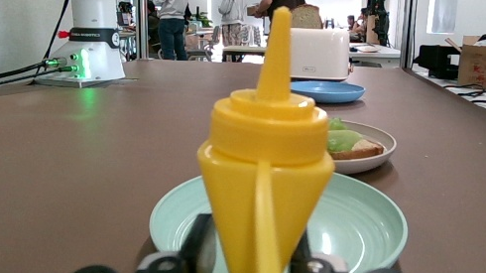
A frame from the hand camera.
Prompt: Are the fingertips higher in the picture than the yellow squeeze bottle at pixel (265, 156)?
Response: No.

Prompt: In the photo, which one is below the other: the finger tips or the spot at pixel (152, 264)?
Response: In the photo, the spot at pixel (152, 264) is below the finger tips.

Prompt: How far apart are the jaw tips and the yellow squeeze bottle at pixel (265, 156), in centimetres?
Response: The gap is 7.0 centimetres.

